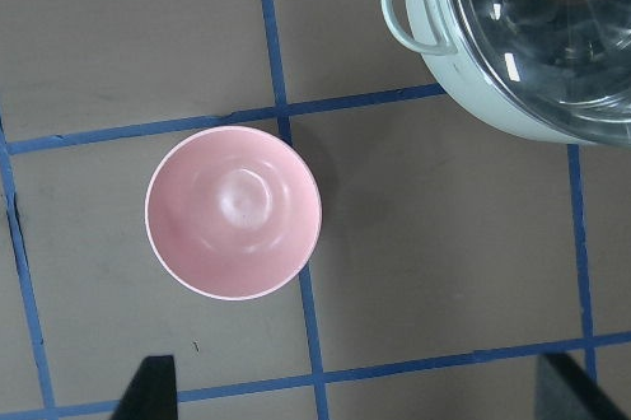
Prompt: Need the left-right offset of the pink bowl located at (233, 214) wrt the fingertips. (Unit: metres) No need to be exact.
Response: 0.07 left

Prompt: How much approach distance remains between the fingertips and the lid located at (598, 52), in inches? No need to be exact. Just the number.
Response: 11

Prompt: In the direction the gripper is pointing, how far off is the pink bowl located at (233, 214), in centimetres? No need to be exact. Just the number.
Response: 34

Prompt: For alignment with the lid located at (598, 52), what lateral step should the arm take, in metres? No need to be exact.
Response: 0.20 right

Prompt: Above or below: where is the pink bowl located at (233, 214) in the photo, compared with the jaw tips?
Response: above

